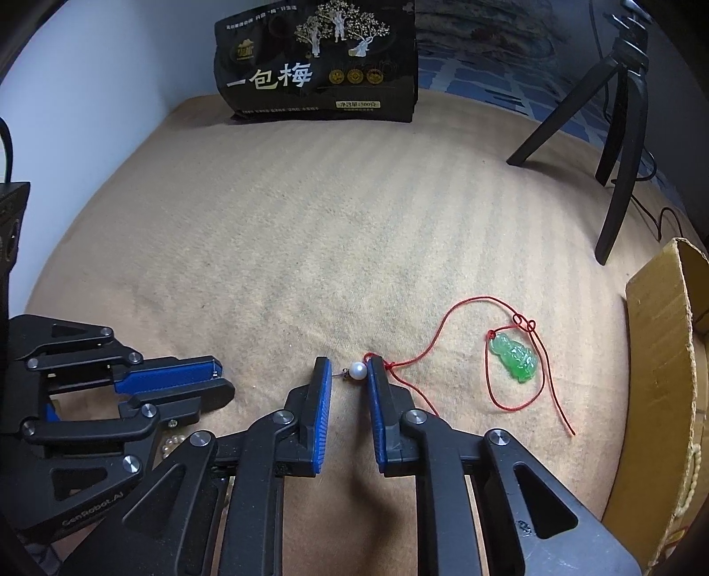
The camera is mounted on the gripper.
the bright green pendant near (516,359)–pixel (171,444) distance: 19 cm
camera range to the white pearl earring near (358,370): 12 cm
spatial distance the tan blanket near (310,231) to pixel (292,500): 16 cm
